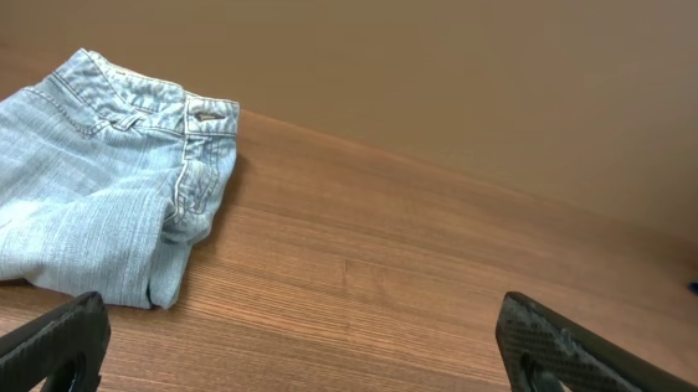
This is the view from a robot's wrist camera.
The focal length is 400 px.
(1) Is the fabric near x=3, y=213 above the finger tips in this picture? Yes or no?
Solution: Yes.
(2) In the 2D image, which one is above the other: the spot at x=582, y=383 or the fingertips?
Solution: The fingertips.
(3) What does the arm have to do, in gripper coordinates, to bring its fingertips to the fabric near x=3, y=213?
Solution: Left 21.3 cm, down 7.9 cm and forward 16.7 cm.
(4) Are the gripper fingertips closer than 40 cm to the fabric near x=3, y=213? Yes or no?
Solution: Yes.
